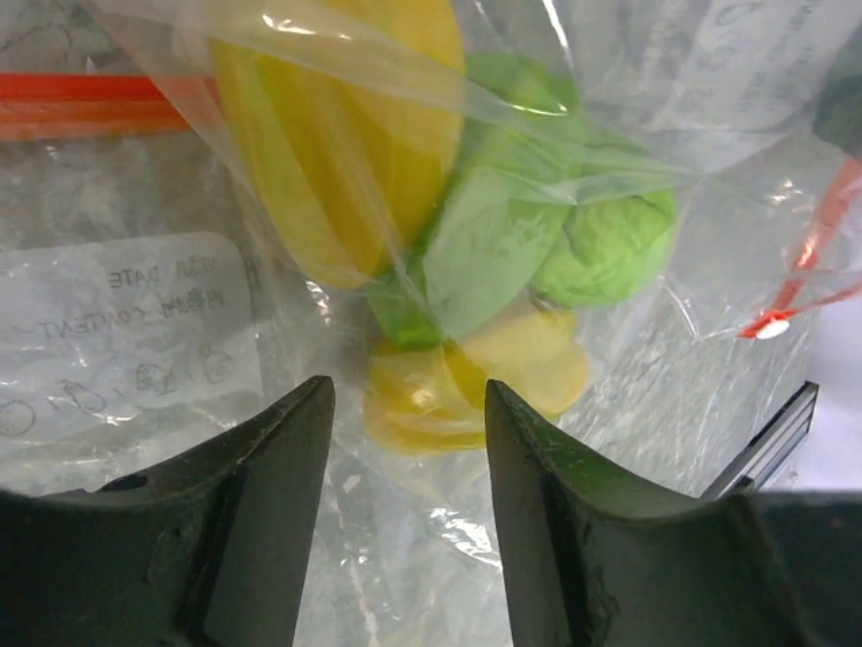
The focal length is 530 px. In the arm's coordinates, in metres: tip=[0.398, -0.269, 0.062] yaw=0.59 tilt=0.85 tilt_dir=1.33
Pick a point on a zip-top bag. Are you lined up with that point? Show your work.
Zip-top bag: at (733, 259)
Spot straight below the gripper: (379, 364)
Gap right in the image ≈ 0.334 m
Gap up in the image ≈ -0.017 m (measured parallel to the ground, though from here the point appears above the landing spot)
Image right, in the arm's axes = (cos(yaw), sin(yaw)) = (cos(0.59), sin(0.59)) = (0.831, 0.556)
Image up, in the arm's axes = (-sin(yaw), cos(yaw)) = (-0.556, 0.831)
Move = gap right * image right + gap up * image up = 0.334 * (0.831, 0.556) + (-0.017) * (-0.556, 0.831) = (0.287, 0.172) m
Target = tip + move = (0.398, -0.269) + (0.287, 0.172) = (0.685, -0.097) m
Length of the move = sqrt(0.287^2 + 0.172^2) = 0.335 m
Lined up (within 0.02 m)? 0.335 >= 0.02, so no
